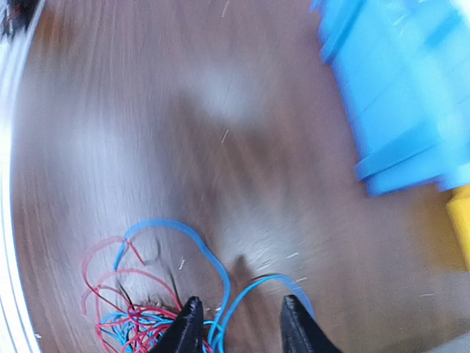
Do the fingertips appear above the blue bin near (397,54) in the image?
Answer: No.
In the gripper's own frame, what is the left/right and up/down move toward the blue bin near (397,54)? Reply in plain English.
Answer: It needs 11.2 centimetres right and 11.0 centimetres up.
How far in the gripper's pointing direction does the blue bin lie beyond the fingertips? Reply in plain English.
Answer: Estimated 10.0 centimetres.
